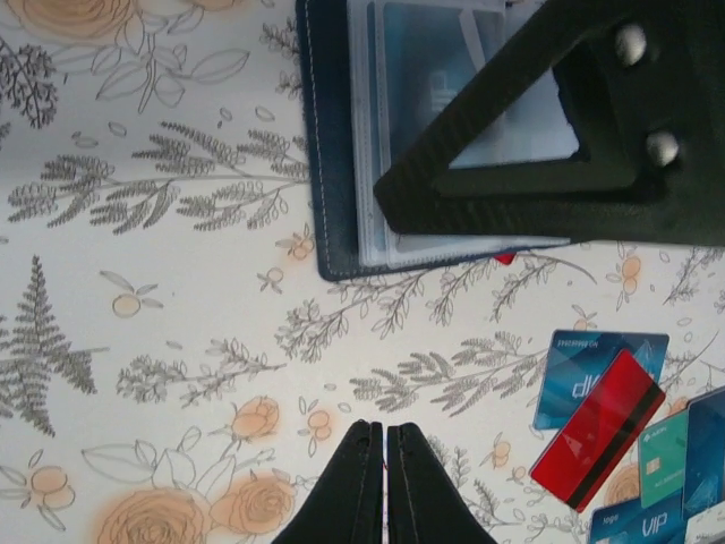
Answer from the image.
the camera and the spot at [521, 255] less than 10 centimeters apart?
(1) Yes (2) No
(2) No
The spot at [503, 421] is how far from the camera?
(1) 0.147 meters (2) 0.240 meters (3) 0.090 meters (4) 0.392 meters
(2) 0.240 meters
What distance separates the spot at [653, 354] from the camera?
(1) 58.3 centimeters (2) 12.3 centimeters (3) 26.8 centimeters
(3) 26.8 centimeters
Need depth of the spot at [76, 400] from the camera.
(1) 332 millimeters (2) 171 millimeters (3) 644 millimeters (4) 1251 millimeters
(2) 171 millimeters
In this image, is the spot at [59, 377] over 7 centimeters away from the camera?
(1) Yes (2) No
(1) Yes
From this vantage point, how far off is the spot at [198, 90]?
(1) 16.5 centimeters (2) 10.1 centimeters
(1) 16.5 centimeters
